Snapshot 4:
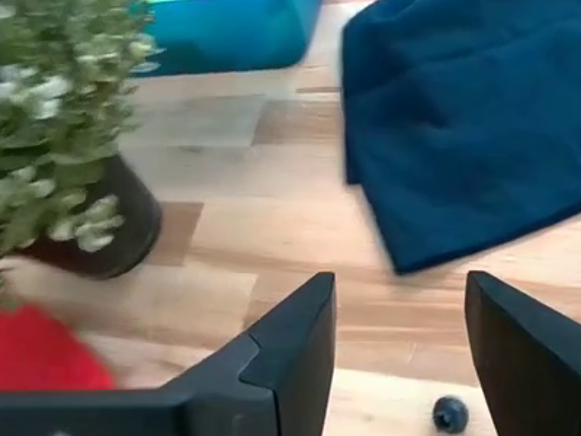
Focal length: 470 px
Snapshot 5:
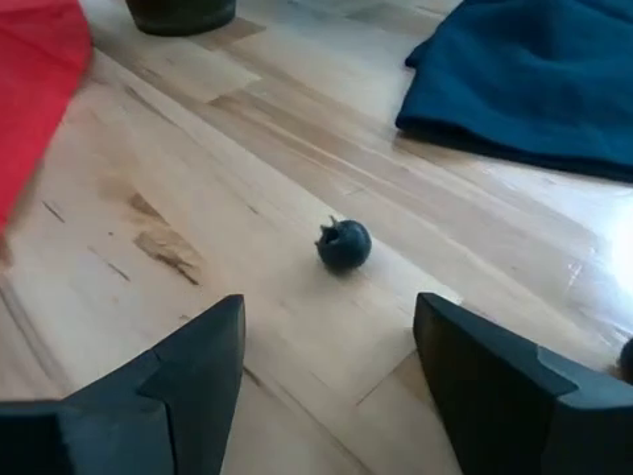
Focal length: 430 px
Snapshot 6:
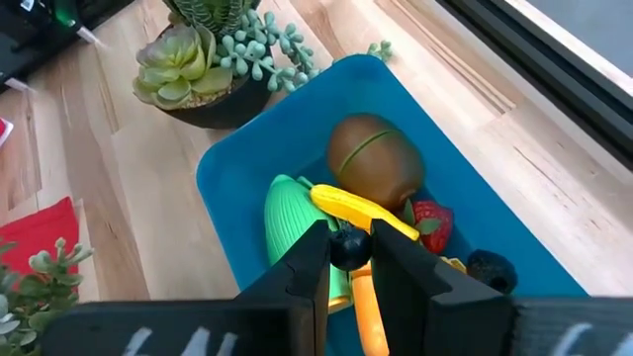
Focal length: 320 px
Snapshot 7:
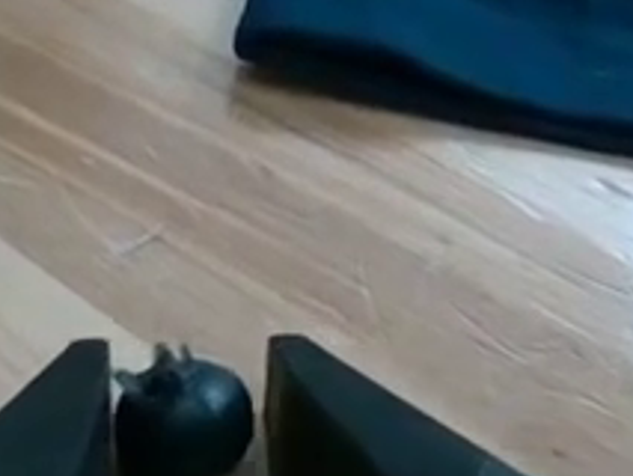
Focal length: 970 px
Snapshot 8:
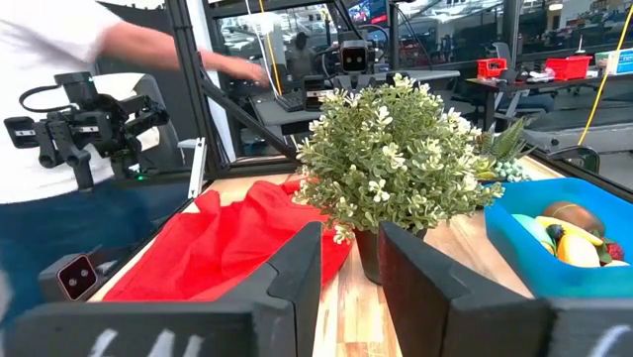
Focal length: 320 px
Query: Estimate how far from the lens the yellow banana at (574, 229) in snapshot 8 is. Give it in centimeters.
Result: 35 cm
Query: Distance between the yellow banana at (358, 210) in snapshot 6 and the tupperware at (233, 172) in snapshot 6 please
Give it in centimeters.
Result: 9 cm
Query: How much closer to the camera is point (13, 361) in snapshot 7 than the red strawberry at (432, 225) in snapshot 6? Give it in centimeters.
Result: 6 cm
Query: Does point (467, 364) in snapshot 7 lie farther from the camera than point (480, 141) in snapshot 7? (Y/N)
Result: N
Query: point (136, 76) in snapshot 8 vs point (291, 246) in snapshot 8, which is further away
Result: point (136, 76) in snapshot 8
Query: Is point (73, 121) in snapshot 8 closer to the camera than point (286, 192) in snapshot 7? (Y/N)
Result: N
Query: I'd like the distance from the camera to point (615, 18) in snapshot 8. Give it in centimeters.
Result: 333 cm
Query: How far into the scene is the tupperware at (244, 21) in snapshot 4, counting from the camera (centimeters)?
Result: 31 cm
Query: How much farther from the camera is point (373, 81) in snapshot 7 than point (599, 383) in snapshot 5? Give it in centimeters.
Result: 9 cm
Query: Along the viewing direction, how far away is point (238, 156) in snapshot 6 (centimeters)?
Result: 20 cm
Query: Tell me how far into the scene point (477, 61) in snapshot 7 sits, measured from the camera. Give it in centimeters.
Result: 16 cm
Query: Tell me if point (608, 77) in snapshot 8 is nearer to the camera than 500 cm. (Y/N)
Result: Y
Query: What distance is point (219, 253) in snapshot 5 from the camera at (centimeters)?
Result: 13 cm
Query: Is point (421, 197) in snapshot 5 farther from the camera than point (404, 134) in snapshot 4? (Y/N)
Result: N
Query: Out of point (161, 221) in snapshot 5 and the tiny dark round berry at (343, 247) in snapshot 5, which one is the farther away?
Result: point (161, 221) in snapshot 5
